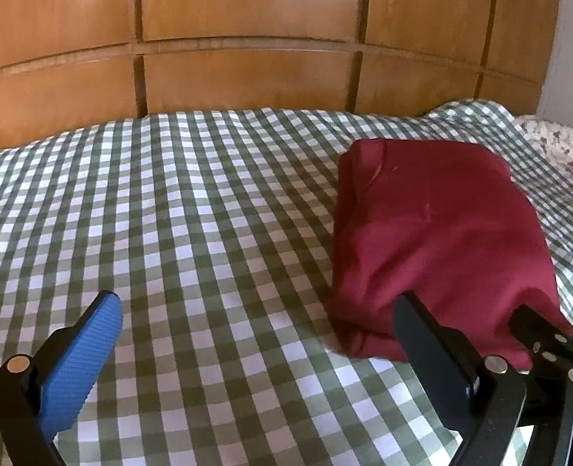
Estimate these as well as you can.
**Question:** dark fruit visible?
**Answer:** no

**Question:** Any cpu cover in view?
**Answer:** no

